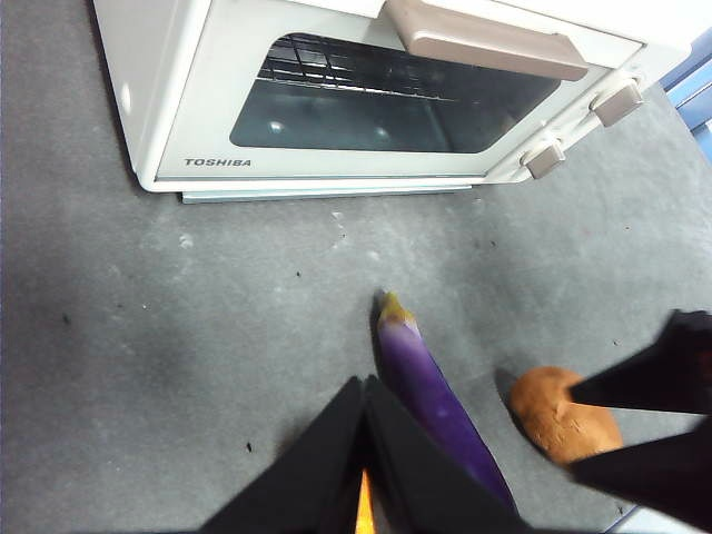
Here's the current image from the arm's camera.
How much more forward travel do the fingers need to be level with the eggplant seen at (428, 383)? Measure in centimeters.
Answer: 18.2
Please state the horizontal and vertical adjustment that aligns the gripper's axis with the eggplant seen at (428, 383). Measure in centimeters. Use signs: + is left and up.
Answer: -4.2, -11.8
